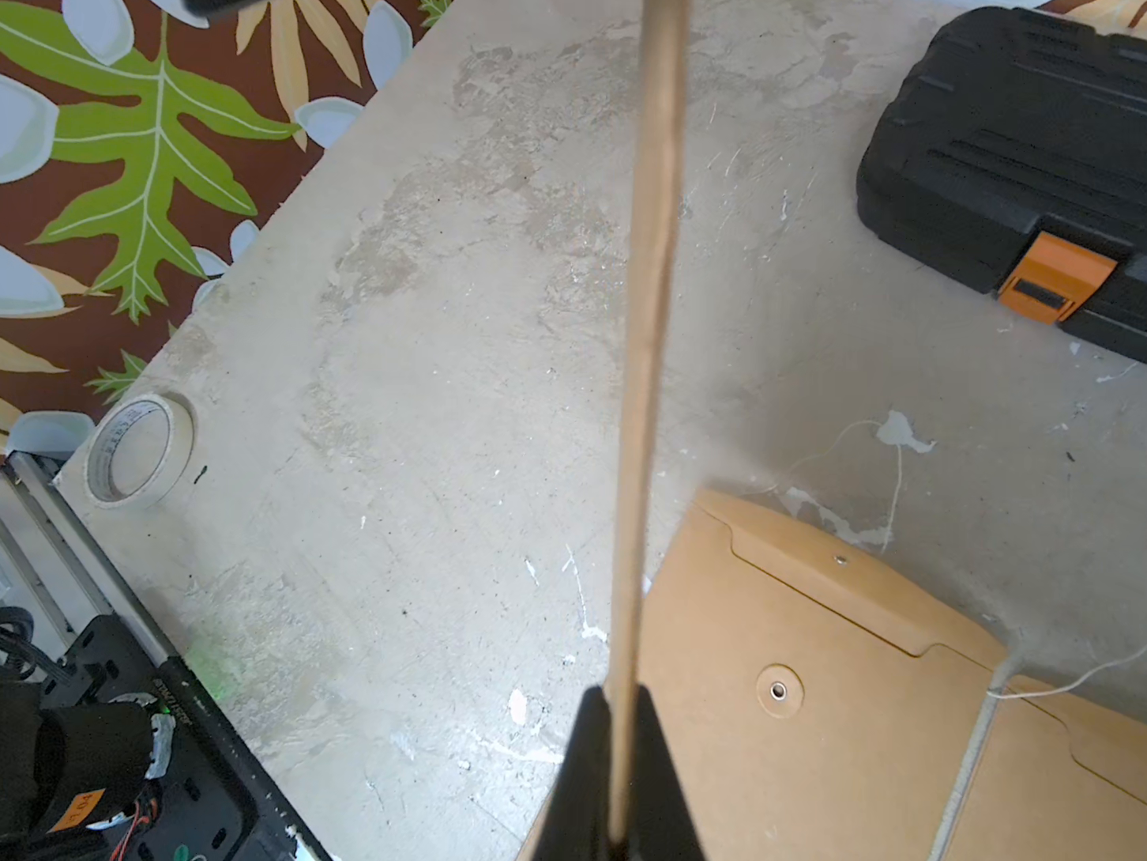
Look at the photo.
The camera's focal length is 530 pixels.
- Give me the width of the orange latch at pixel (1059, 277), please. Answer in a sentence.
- From the image, the width of the orange latch at pixel (1059, 277) is estimated at 4.0 cm.
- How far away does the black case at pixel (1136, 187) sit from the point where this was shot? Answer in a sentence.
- The estimated depth of the black case at pixel (1136, 187) from the camera is 27.4 cm.
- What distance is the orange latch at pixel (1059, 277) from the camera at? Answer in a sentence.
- The orange latch at pixel (1059, 277) sits 28.5 cm from the camera.
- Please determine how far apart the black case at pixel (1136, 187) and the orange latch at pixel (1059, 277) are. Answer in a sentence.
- Going straight from the black case at pixel (1136, 187) to the orange latch at pixel (1059, 277) covers 5.2 cm.
